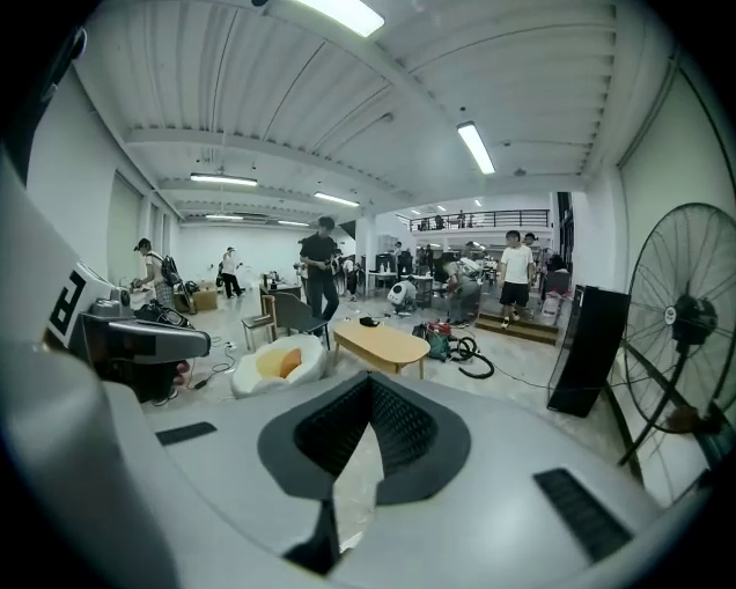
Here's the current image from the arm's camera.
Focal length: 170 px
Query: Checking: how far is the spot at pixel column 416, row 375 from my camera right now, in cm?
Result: 173.9 centimeters
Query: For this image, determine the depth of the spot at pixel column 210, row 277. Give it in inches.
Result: 199.6 inches
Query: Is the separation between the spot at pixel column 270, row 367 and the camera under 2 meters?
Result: yes
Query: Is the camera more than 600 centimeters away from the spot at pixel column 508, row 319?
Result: no
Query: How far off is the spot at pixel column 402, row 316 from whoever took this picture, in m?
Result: 3.650 meters
